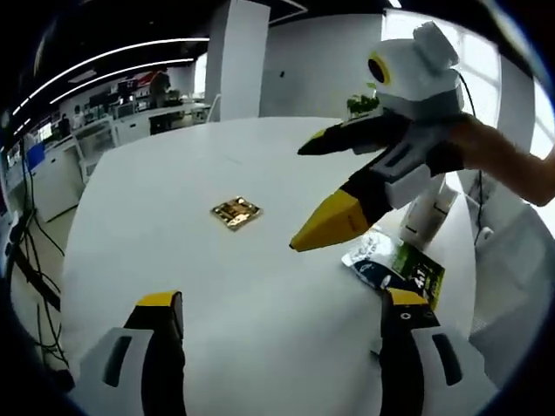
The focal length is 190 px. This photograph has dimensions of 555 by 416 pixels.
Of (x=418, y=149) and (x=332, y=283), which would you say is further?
(x=332, y=283)

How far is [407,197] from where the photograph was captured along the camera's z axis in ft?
0.28

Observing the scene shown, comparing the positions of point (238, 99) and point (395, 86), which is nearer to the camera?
point (395, 86)

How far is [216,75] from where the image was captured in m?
2.08

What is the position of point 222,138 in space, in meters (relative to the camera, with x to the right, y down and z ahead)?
(-0.201, -0.256, 0.625)

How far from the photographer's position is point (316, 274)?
0.21 m

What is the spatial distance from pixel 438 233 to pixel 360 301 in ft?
0.90

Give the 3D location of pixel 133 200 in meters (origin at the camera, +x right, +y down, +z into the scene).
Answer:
(-0.289, -0.016, 0.289)

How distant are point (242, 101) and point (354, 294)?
2950 mm

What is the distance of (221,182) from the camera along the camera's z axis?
364 mm

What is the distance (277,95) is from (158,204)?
3405 mm

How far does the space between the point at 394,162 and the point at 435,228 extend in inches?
8.82

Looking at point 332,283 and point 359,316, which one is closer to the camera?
point 359,316

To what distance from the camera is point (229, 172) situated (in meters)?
0.40

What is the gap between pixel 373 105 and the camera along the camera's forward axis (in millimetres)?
804

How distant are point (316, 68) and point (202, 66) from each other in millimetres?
4128

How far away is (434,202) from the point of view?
200 millimetres

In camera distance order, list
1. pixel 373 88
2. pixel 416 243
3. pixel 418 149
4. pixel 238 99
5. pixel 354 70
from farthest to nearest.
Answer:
1. pixel 238 99
2. pixel 354 70
3. pixel 373 88
4. pixel 416 243
5. pixel 418 149

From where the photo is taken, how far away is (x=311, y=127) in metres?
0.92

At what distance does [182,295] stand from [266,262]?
10.8 centimetres

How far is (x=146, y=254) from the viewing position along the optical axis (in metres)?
0.20

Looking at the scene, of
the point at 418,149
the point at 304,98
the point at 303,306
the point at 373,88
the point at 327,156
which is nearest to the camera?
the point at 418,149

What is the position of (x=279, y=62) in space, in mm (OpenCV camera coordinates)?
(18, -2652, 2599)
